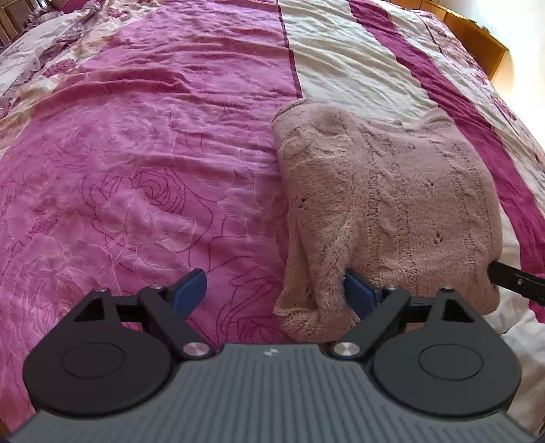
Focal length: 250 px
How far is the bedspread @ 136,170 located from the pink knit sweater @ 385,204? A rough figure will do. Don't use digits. Eight inches.
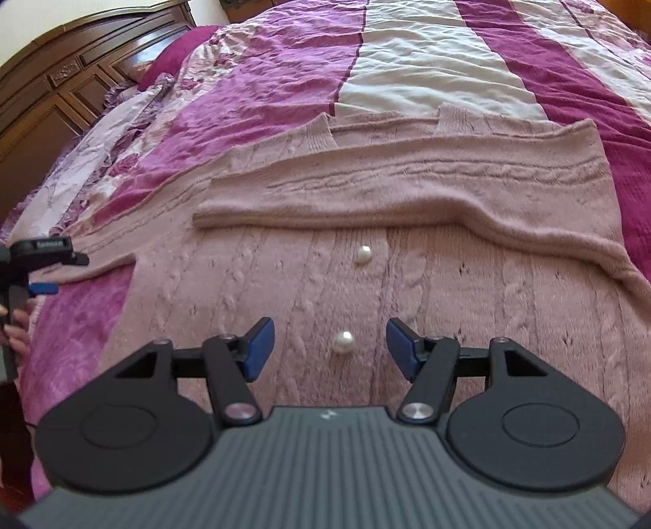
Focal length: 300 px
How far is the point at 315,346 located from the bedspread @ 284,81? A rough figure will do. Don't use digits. Twenty-two inches.
